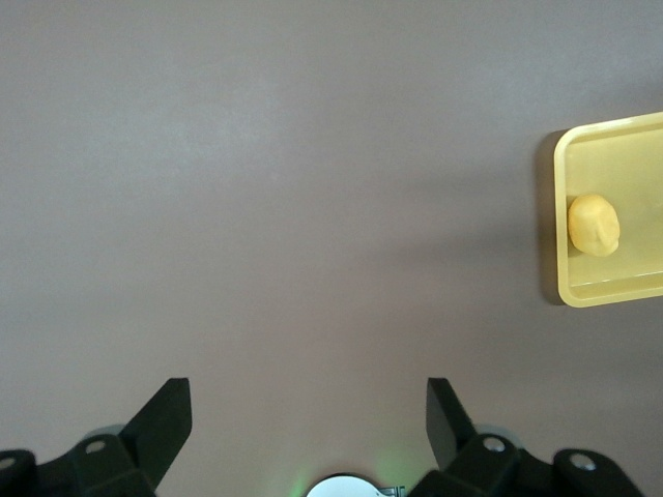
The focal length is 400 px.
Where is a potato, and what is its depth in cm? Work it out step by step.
Location: (594, 224)
Edges: (594, 194), (594, 256)
Size in the image = 256 - 194 = 62 px
Real size: about 8.8 cm
Depth = focal length * real size / size in the image = 400 * 8.8 / 62 = 56.8 cm
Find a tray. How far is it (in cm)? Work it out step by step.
Location: (623, 155)
Edges: (608, 122), (608, 302)
Size in the image = 302 - 122 = 180 px
Real size: about 26.0 cm
Depth = focal length * real size / size in the image = 400 * 26.0 / 180 = 57.8 cm
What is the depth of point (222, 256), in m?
0.61
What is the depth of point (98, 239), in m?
0.60
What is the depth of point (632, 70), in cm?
53.6
